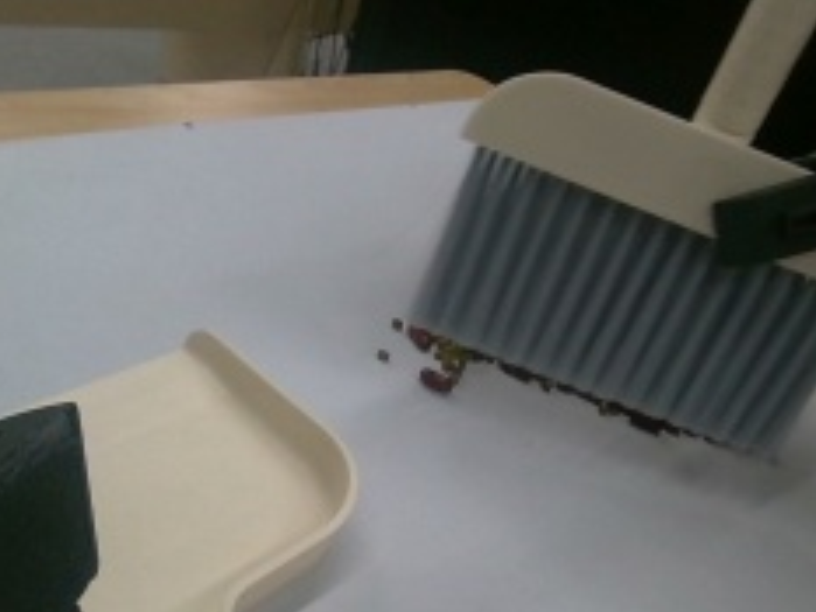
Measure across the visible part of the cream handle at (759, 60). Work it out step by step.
Physical span ≈ 2.0 cm
Endpoints: (729, 45), (785, 73)
Span in the image = √((785 − 729)² + (73 − 45)²) = 63 px
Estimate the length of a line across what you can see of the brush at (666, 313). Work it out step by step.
Physical span ≈ 13.4 cm
Endpoints: (590, 87), (708, 438)
Span in the image = √((708 − 590)² + (438 − 87)²) = 370 px
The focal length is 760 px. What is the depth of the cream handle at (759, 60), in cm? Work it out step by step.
Depth = focal length × physical span ÷ span in the image = 760 × 2.0 ÷ 63 = 24.1 cm
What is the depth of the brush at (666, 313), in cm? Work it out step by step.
Depth = focal length × physical span ÷ span in the image = 760 × 13.4 ÷ 370 = 27.5 cm
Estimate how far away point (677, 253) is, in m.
0.261
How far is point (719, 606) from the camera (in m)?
0.261
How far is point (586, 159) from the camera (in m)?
0.249
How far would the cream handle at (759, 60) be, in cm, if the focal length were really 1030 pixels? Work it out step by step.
Depth = focal length × physical span ÷ span in the image = 1030 × 2.0 ÷ 63 = 32.7 cm
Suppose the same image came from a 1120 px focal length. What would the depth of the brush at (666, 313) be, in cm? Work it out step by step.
Depth = focal length × physical span ÷ span in the image = 1120 × 13.4 ÷ 370 = 40.6 cm
